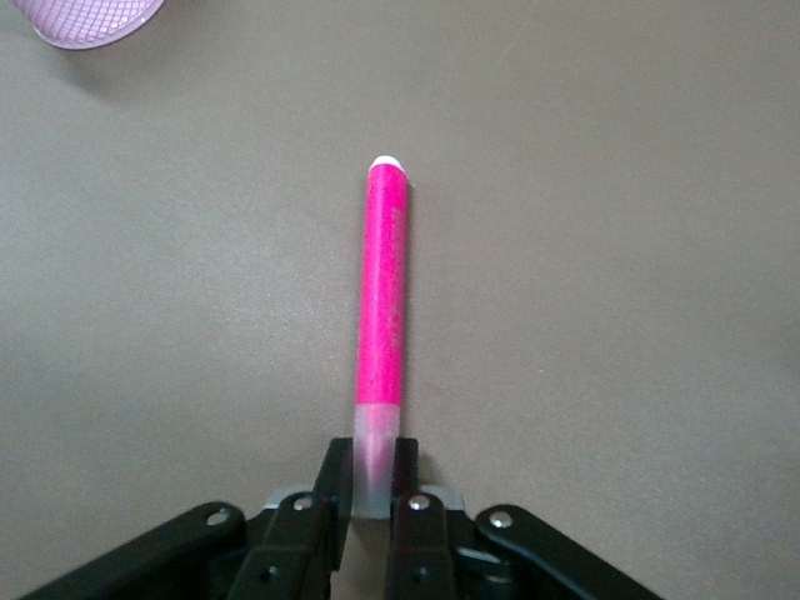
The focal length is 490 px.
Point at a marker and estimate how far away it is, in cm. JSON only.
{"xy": [379, 368], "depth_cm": 15.9}
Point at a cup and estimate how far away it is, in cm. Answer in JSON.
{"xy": [68, 24], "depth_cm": 24.3}
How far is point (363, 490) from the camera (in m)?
0.15
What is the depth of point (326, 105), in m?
0.22
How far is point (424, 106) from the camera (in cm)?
21.1
